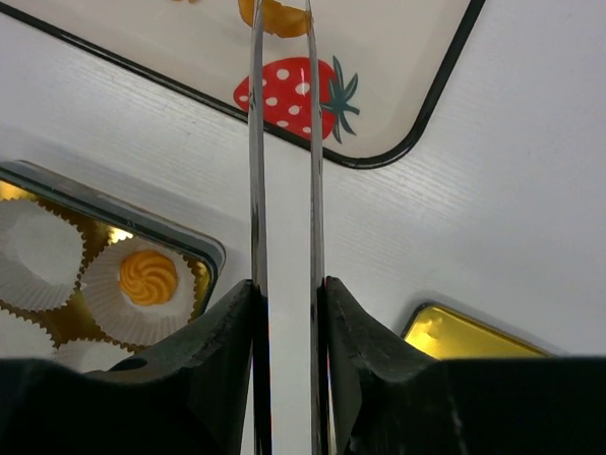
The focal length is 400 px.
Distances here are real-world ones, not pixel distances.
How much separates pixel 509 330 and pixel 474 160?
13.8 cm

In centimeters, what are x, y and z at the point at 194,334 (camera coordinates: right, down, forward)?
(-2.5, 2.4, 9.1)

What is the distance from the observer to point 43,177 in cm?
27.0

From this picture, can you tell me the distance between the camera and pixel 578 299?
312 mm

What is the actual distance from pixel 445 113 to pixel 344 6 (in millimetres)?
101

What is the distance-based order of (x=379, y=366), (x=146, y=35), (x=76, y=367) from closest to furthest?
1. (x=379, y=366)
2. (x=146, y=35)
3. (x=76, y=367)

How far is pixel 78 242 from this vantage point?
0.26 metres

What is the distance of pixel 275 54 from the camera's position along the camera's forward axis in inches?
10.79

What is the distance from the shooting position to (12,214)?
0.27m

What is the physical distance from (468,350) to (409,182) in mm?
142

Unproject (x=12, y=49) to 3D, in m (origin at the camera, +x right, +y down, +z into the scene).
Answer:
(-0.195, -0.119, 0.270)

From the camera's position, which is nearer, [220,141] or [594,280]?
[220,141]

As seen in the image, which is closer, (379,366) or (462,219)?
(379,366)

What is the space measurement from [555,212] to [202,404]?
31.5cm

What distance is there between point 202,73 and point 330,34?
9.1 cm

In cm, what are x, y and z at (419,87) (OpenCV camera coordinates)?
(8.1, -9.7, 27.9)

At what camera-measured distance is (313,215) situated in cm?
29.4

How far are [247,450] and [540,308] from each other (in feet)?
0.86

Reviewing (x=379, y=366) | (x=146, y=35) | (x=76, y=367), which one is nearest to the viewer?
(x=379, y=366)

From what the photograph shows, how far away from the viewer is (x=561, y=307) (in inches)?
12.31

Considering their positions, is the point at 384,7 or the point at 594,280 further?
the point at 594,280

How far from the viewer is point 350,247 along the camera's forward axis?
0.986 ft

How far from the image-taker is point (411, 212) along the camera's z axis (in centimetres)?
29.7
